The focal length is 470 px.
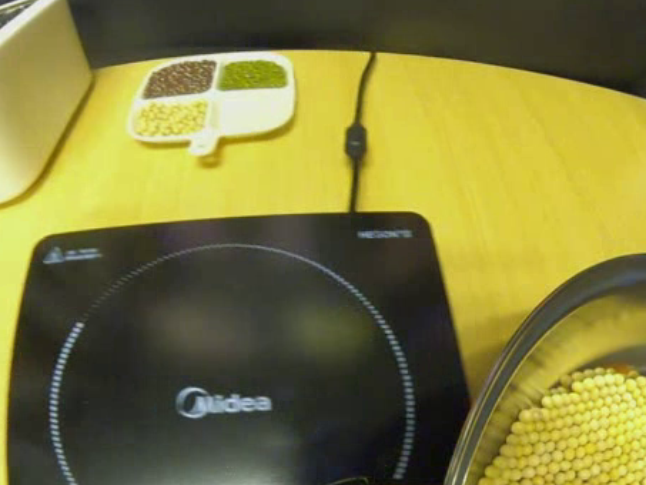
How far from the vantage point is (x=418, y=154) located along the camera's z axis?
40.5 centimetres

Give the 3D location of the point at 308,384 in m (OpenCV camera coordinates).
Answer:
(-0.008, 0.082, 0.223)

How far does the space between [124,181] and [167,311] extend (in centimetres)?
18.1

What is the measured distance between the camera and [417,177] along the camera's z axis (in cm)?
38.7

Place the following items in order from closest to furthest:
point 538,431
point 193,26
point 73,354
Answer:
1. point 538,431
2. point 73,354
3. point 193,26

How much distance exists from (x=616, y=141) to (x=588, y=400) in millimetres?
445

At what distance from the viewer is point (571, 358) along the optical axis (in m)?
0.17

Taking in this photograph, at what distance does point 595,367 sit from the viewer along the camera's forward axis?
0.583 feet

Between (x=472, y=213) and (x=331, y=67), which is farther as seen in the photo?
(x=331, y=67)

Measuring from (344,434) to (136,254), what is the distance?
0.562 feet

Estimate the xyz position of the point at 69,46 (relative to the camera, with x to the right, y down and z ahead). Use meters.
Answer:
(-0.256, -0.239, 0.371)

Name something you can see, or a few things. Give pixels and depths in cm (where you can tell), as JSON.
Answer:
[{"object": "induction cooktop", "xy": [227, 390], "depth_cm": 21.7}, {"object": "black cord", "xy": [354, 141]}, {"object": "pot", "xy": [642, 468], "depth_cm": 14.7}]

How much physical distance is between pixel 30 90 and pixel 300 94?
0.26 m

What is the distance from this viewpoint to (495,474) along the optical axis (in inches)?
5.85

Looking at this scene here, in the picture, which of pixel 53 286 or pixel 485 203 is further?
pixel 485 203

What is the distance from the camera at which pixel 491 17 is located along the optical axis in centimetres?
43.7

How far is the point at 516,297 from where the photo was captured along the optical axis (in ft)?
1.05

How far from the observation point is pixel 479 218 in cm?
36.5
